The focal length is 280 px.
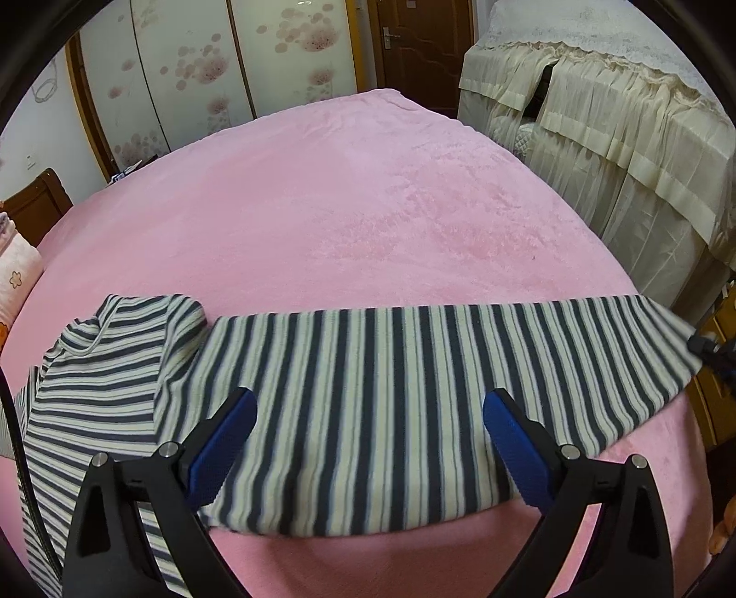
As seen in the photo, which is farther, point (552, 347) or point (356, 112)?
point (356, 112)

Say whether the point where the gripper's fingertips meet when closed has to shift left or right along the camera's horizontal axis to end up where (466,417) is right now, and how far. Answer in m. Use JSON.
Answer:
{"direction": "right", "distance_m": 0.056}

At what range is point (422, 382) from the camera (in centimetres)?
16.2

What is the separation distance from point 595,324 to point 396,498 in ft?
0.634

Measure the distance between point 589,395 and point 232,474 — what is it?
232mm

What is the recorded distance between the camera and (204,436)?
0.077 m

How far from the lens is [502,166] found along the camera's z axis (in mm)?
335

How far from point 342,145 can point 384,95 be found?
0.637 m

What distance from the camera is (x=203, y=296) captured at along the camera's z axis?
9.65 inches

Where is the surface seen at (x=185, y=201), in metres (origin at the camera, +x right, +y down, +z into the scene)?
(-0.358, -0.217, 0.441)

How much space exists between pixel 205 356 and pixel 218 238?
0.623ft

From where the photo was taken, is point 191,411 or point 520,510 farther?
point 191,411

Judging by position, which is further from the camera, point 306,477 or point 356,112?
point 356,112

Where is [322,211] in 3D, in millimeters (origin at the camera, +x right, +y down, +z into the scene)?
(-52, -116, 309)

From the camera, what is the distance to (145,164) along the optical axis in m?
1.249

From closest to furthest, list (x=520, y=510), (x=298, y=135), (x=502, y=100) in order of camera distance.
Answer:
(x=520, y=510) < (x=298, y=135) < (x=502, y=100)

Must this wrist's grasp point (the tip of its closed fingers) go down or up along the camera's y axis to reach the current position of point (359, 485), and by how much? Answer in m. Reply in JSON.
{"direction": "down", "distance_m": 0.056}

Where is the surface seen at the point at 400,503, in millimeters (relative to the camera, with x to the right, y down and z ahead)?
(17, 99, 121)

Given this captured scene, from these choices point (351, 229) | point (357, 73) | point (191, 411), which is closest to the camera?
point (191, 411)

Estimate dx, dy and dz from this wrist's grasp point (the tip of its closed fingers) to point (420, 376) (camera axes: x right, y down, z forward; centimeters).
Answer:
(3.1, 0.4, 3.4)

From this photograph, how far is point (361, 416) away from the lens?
15.3 centimetres

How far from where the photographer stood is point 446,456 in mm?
134

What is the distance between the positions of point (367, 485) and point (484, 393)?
85mm

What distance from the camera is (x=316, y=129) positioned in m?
0.593

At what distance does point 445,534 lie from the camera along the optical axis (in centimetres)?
11.1

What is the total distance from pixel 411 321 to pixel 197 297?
0.680ft

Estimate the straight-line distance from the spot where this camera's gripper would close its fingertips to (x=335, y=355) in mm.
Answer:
54
